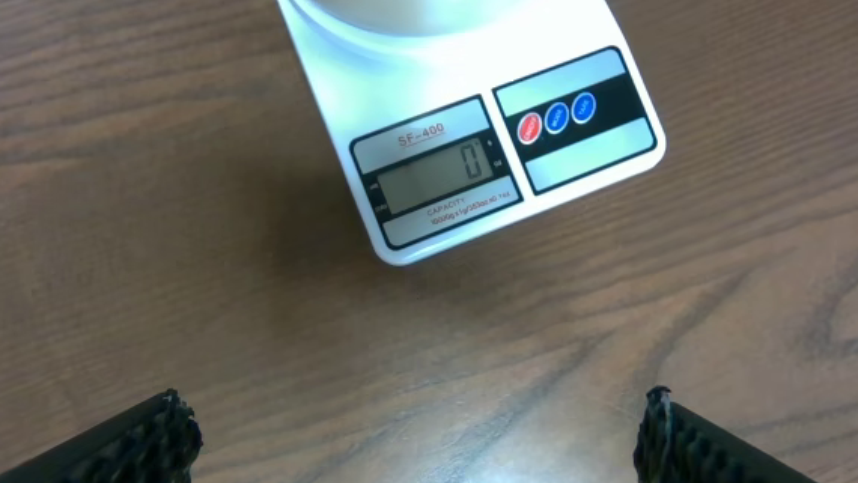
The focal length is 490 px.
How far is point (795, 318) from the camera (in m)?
0.236
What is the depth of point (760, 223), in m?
0.245
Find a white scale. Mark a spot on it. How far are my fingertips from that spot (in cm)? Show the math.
Where the fingertips would meet: at (416, 429), depth ≈ 9.5 cm
White scale: at (492, 119), depth ≈ 23.1 cm
Ahead = object depth - fingertip depth = 23.1 - 9.5 = 13.6 cm
Right of the fingertips ≈ 3.5 cm
Down from the fingertips ≈ -9.9 cm
Distance = √(ahead² + right² + down²) = √(13.6² + 3.5² + (-9.9)²) = 17.2 cm
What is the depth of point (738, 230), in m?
0.244
